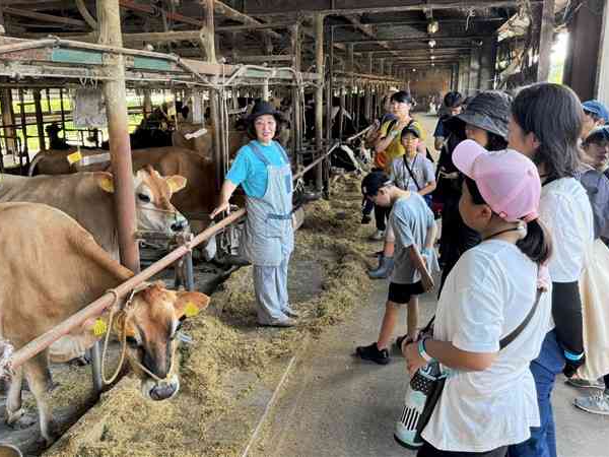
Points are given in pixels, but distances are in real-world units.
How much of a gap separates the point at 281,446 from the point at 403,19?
888 cm

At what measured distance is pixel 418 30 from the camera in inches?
499

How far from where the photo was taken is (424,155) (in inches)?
225

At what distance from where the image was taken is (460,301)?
1814mm

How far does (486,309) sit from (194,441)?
220 centimetres

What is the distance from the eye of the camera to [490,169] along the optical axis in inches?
71.0

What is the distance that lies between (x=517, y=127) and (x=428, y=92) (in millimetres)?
40770

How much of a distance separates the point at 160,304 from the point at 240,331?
1.85 meters

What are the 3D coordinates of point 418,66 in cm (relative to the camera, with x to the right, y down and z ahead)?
(742, -1056, 3550)

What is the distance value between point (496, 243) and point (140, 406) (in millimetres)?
2675

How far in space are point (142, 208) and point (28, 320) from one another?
1797 millimetres

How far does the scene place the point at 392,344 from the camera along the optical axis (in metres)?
4.57

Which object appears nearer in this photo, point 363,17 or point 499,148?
point 499,148

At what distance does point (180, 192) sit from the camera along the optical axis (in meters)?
6.46

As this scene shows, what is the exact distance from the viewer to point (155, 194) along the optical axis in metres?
4.85

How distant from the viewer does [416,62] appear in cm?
2973

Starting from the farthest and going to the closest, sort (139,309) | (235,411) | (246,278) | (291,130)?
(291,130), (246,278), (235,411), (139,309)

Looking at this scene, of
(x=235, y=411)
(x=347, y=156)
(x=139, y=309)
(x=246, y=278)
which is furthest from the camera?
(x=347, y=156)

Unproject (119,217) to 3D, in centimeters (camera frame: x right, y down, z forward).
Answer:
(-123, -7, 353)

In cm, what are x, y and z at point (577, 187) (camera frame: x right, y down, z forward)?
(110, -17, 223)

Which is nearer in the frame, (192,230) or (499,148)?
(499,148)

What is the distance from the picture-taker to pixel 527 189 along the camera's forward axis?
176 centimetres
